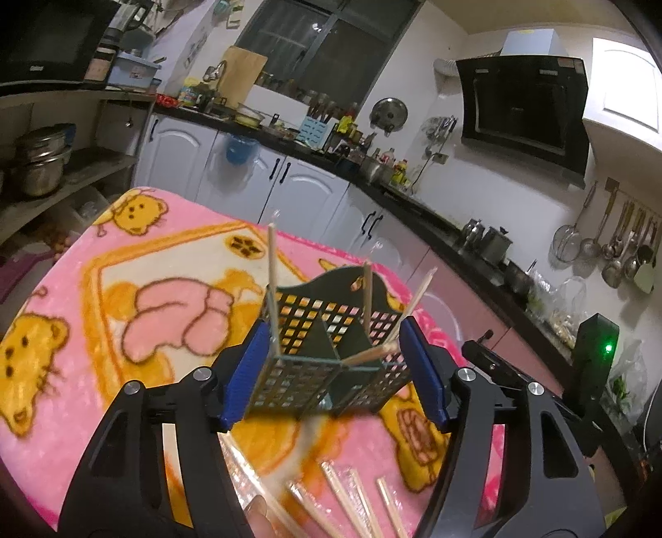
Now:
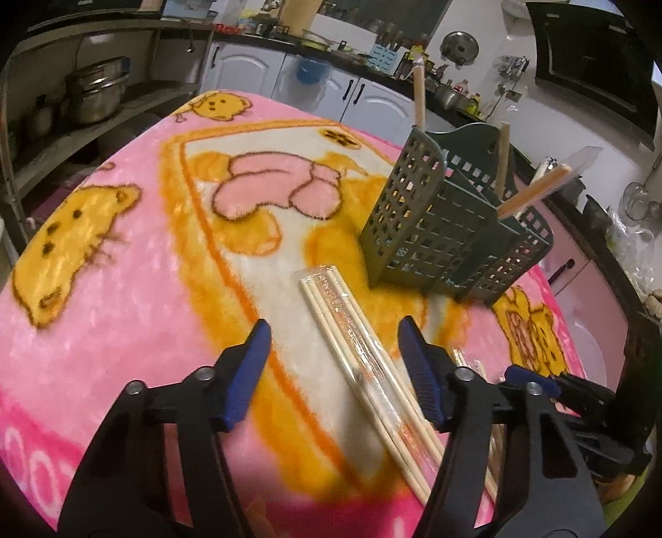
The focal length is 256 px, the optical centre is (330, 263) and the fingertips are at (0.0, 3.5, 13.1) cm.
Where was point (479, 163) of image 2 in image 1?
[344, 300]
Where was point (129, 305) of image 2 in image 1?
[74, 431]
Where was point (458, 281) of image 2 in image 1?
[333, 402]
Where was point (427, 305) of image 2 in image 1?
[299, 427]
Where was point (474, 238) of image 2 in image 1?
[326, 384]
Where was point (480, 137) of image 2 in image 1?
[341, 280]
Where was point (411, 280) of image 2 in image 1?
[281, 410]
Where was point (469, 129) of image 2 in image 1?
[328, 276]
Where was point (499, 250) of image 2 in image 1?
[363, 381]
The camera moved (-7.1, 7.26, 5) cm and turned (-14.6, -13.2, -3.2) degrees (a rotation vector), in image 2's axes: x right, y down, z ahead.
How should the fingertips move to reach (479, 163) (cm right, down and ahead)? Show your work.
Match in image 1: (344, 300)
Lens distortion: too large to triangulate
Depth ≈ 20.4 cm
Right of the camera ≈ 14.5 cm
Down from the camera ≈ -9.8 cm
Offset = (right, down, depth) - fingertips = (14.5, -9.8, 20.4) - (0.0, 3.5, 13.1) = (14.5, -13.3, 7.3) cm
Between the fingers? no
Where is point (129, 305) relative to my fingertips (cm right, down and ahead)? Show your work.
Match in image 1: (74, 431)
Lens distortion: too large to triangulate
Depth ≈ 12.1 cm
Right of the camera ≈ -12.5 cm
Down from the camera ≈ 2.6 cm
Offset = (right, down, depth) - fingertips = (-12.5, 2.6, 12.1) - (0.0, 3.5, 13.1) = (-12.5, -0.9, -1.0) cm
Between the fingers? no
